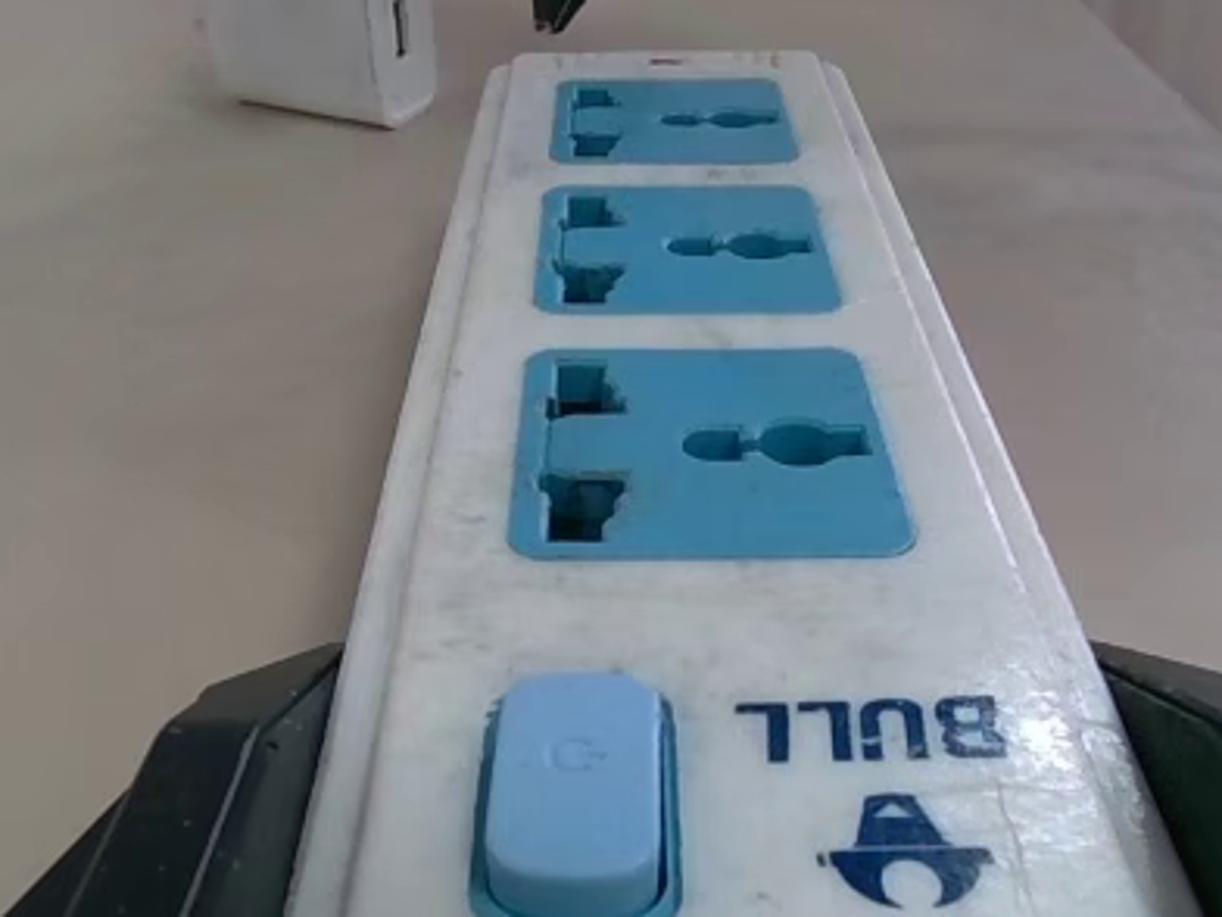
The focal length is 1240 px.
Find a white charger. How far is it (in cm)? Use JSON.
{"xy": [328, 38], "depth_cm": 25.3}
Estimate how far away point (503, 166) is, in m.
0.170
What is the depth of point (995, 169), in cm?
23.3
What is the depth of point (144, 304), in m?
0.198
